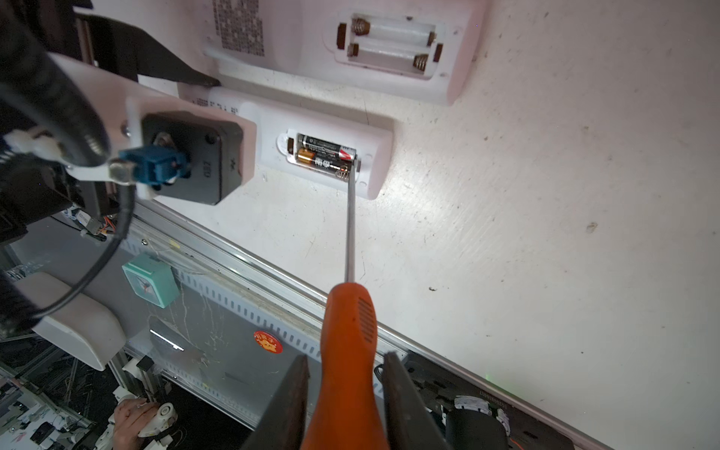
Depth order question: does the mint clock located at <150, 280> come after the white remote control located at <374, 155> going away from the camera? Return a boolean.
true

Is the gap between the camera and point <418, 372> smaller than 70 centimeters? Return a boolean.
true

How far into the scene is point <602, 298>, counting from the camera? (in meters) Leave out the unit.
0.191

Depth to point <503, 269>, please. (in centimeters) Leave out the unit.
20.5

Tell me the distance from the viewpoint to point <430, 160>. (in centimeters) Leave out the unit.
18.2

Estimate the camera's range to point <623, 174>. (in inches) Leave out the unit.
5.9

